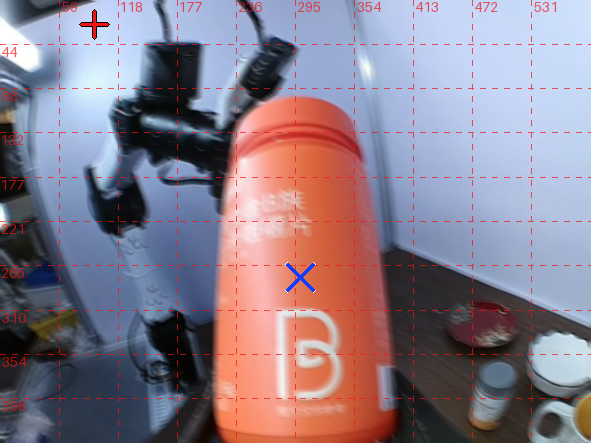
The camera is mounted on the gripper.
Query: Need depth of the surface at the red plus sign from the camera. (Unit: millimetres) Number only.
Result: 567
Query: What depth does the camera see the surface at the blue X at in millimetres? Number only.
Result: 73
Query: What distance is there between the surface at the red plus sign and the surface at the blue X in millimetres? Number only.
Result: 878
